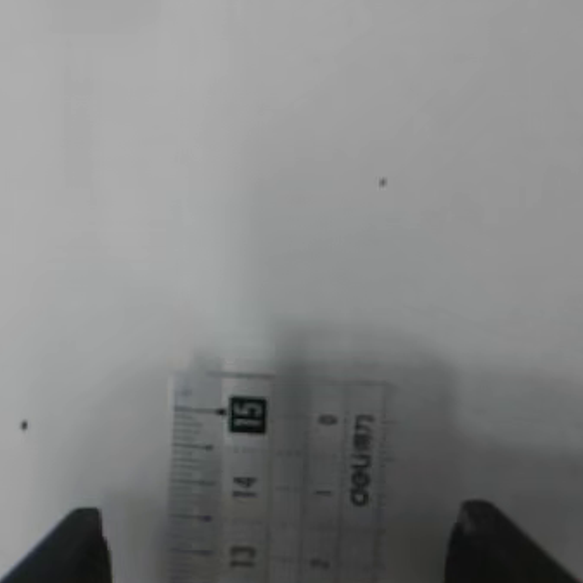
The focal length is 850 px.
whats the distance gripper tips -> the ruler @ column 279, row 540 Around 0.4 centimetres, I'd say.
